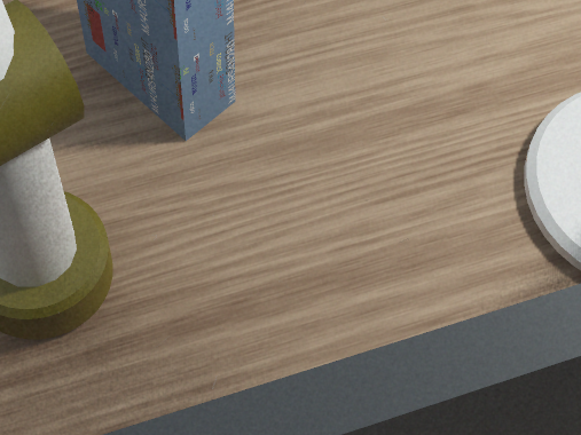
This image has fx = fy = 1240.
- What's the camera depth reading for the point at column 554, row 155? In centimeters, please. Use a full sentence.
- The camera's distance to the point at column 554, row 155 comes out to 73.3 centimetres.
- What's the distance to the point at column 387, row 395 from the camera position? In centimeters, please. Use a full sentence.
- The depth at the point at column 387, row 395 is 33.5 centimetres.
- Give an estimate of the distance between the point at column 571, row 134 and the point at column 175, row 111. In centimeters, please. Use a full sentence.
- The point at column 175, row 111 lies at a distance from the point at column 571, row 134 of about 23.7 centimetres.
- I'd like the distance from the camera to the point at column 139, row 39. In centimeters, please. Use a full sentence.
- In camera coordinates, the point at column 139, row 39 has a depth of 70.0 centimetres.
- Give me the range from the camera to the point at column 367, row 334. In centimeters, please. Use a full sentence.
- The camera sees the point at column 367, row 334 at a depth of 69.5 centimetres.
